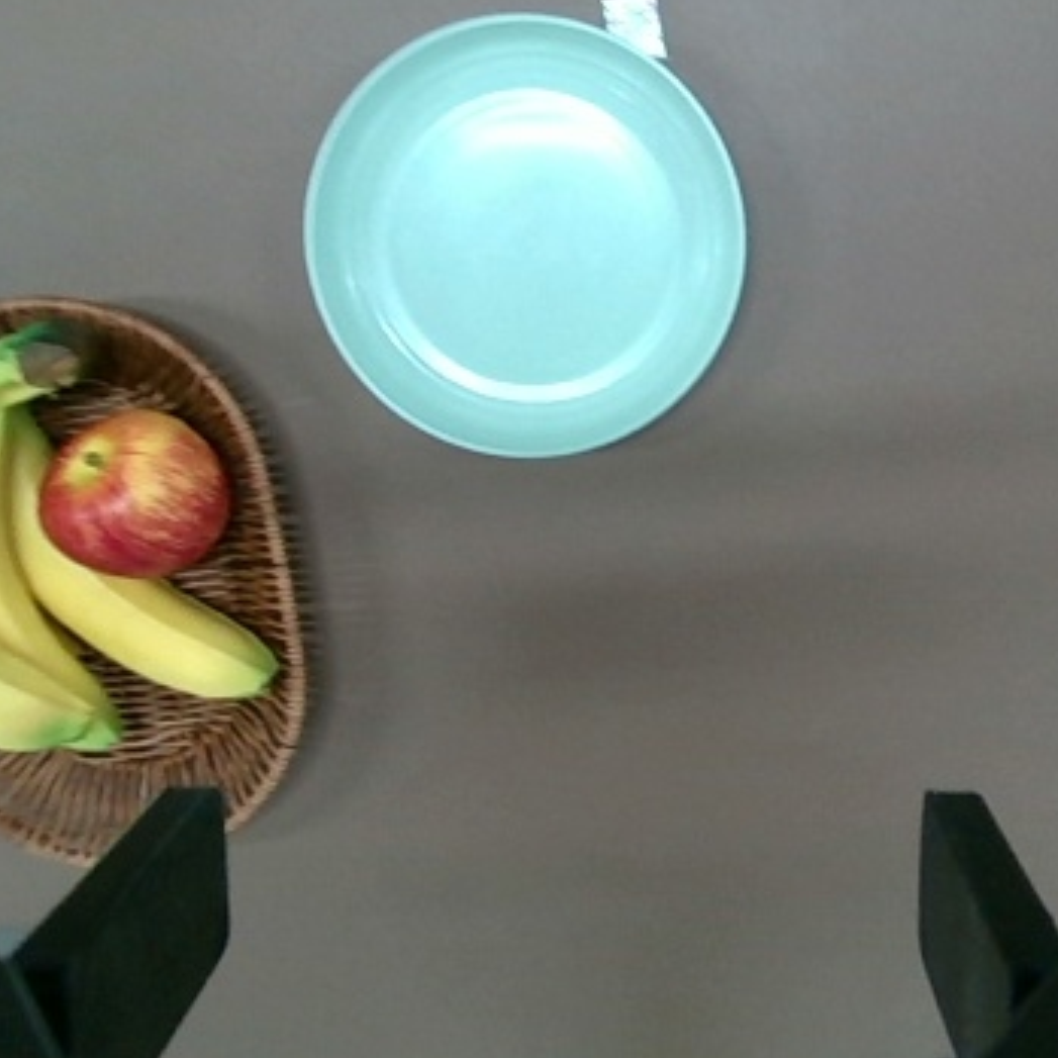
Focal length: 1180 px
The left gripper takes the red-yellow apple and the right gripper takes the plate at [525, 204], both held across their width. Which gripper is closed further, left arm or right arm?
left arm
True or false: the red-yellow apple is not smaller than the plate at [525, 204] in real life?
false
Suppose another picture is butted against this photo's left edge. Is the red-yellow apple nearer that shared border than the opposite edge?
yes
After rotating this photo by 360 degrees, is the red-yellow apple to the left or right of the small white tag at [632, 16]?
left
